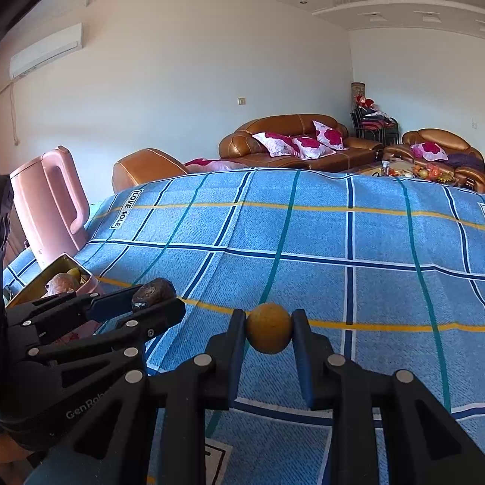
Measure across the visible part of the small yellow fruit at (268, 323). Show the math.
True size: about 2.7 cm
Opposite edges: (268, 354), (269, 302)
Size in the image = sqrt((269 - 268)^2 + (354 - 302)^2) = 52 px
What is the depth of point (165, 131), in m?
1.913
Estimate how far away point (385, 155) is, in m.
2.617
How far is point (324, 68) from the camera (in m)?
2.661
